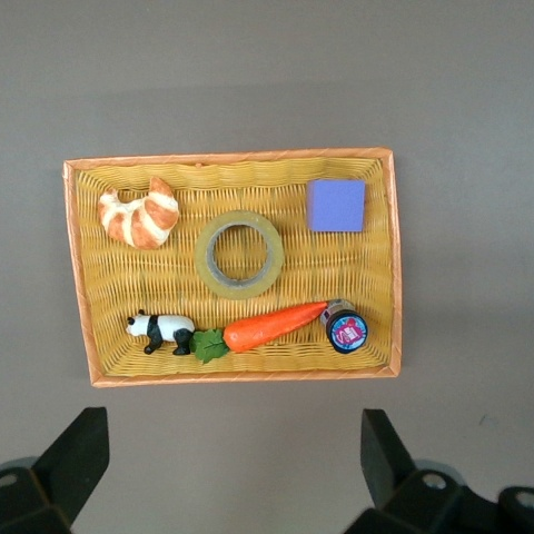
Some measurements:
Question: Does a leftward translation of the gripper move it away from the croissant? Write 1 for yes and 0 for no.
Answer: 0

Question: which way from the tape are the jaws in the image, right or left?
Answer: right

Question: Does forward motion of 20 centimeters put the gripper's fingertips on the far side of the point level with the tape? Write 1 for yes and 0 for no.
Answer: 0

